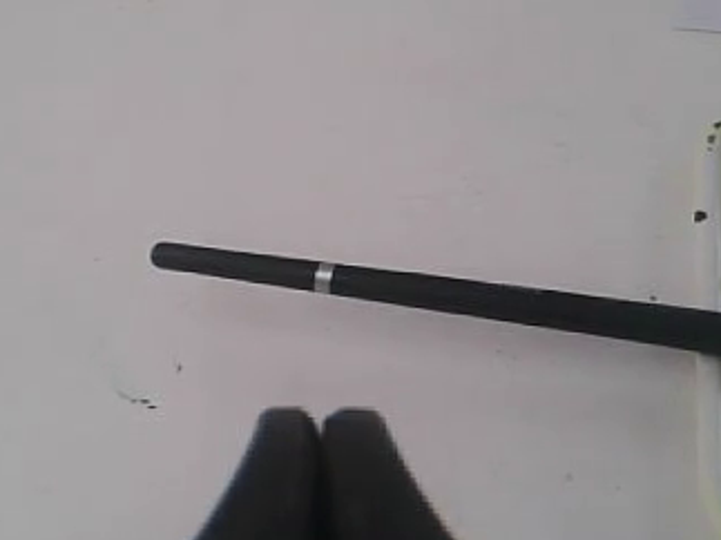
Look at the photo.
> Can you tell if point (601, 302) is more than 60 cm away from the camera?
No.
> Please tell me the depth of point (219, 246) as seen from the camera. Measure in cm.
It's roughly 38.0 cm from the lens.
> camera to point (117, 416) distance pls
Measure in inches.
I'd say 12.9 in.
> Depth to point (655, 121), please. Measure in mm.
Roughly 403 mm from the viewpoint.
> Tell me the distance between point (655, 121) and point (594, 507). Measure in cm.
They're about 17.0 cm apart.
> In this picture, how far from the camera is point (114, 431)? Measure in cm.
32.4 cm.
